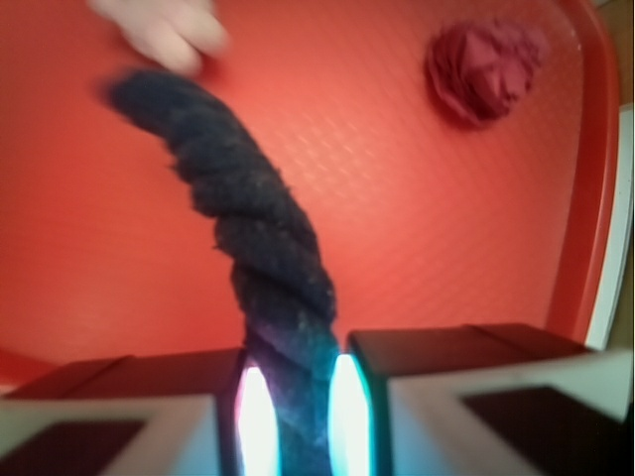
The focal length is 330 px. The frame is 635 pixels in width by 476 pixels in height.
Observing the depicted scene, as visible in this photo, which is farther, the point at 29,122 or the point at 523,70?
the point at 29,122

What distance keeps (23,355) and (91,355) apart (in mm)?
42

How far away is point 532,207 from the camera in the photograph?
0.569 ft

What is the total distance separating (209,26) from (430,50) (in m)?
0.11

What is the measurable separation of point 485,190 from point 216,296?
0.15 meters

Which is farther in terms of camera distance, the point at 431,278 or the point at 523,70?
the point at 431,278

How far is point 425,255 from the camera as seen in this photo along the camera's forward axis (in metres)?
0.17

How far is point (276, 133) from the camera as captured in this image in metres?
0.16

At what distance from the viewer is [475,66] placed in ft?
0.42

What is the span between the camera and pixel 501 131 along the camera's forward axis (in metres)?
0.17

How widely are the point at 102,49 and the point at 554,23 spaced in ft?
0.79

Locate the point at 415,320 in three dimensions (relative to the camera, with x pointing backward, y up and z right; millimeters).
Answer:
(-176, -42, 62)

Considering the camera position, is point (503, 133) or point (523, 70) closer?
point (523, 70)

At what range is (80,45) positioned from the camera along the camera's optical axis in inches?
6.00

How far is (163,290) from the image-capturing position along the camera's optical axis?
0.553 ft

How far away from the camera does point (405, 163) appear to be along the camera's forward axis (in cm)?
16.8

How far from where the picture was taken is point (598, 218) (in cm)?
16.4

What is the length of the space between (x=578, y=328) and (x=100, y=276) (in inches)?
10.17

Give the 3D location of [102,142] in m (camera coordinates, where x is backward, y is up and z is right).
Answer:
(-0.159, 0.050, -0.100)

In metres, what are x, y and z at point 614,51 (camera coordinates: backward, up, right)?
(-0.159, 0.110, 0.180)

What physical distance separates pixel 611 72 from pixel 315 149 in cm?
17.5
